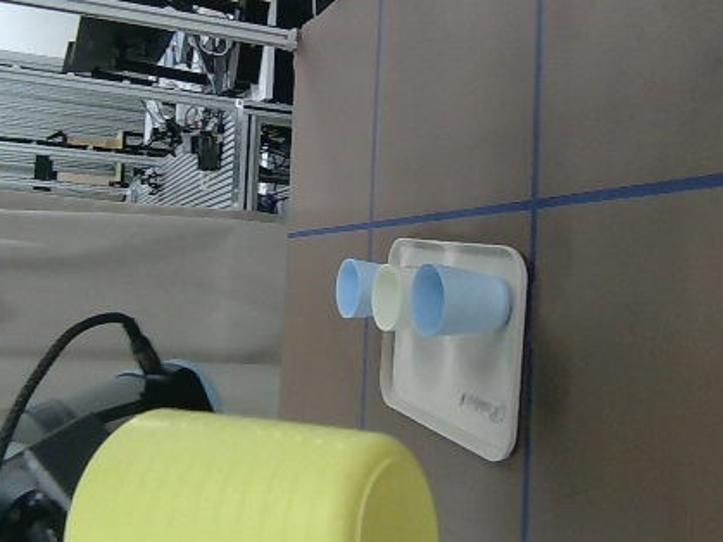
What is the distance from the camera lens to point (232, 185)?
2.15 meters

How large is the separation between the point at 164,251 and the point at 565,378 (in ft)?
4.71

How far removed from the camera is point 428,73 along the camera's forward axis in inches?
40.39

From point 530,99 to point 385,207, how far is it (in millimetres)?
352

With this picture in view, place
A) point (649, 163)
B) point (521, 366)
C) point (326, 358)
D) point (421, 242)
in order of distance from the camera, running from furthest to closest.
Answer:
point (326, 358)
point (421, 242)
point (521, 366)
point (649, 163)

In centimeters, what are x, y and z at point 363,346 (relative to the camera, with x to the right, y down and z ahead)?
(0.2, 10.9, 117.5)

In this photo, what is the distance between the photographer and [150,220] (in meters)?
1.98

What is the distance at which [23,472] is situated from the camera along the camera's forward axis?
12.99 inches

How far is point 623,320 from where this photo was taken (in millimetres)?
682

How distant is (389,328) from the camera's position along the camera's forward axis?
903 mm

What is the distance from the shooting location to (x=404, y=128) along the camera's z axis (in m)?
1.08

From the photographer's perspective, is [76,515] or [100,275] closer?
[76,515]

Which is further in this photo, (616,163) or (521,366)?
(521,366)

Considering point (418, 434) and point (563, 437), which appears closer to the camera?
point (563, 437)

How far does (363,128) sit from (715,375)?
735 mm

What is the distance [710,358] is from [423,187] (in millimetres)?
488

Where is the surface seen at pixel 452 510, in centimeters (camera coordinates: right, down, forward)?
(10.2, 26.8, 92.0)

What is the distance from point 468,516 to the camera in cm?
88.9

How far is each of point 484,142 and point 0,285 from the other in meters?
1.40

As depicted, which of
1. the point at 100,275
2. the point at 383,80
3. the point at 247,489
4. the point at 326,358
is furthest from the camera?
the point at 100,275

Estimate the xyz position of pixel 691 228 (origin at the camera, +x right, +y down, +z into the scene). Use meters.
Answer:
(0.249, -0.033, 0.619)

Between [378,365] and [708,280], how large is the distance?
22.91 inches

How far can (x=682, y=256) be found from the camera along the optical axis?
2.050ft
